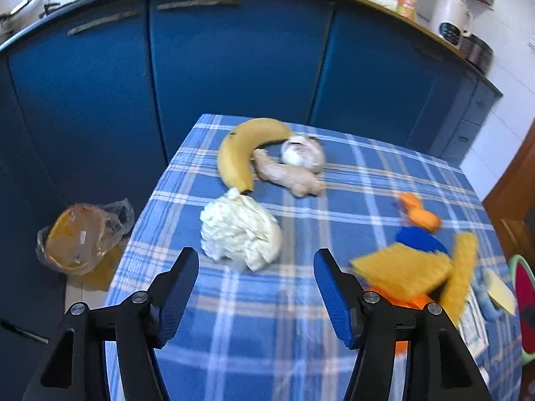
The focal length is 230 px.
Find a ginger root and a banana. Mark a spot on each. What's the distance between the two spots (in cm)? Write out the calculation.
Ginger root: pixel (303, 182), depth ≈ 24.3 cm
Banana: pixel (235, 151), depth ≈ 24.9 cm
Difference across the image ≈ 8.1 cm
Depth difference = 24.9 - 24.3 = 0.6 cm
Distance = √(difference across the image² + depth difference²) = √(8.1² + 0.6²) = 8.1 cm
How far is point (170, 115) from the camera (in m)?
0.470
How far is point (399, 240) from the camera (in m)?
0.213
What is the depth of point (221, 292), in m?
0.171
